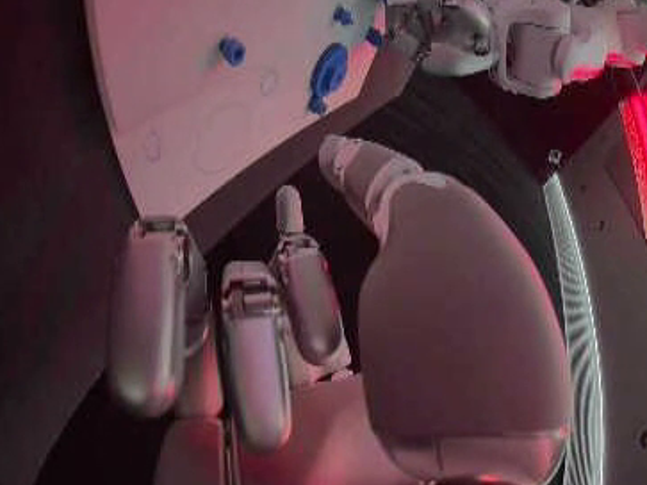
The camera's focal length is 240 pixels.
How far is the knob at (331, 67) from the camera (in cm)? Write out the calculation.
Actual span ≈ 7.6 cm
Edges: (311, 108), (343, 45)
Span in the image = √((343 − 311)² + (108 − 45)²) = 71 px
Depth = focal length × actual span / span in the image = 240 × 7.6 / 71 = 25.7 cm
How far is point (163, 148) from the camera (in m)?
0.136
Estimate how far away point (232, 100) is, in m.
0.174
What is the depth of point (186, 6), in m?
0.084
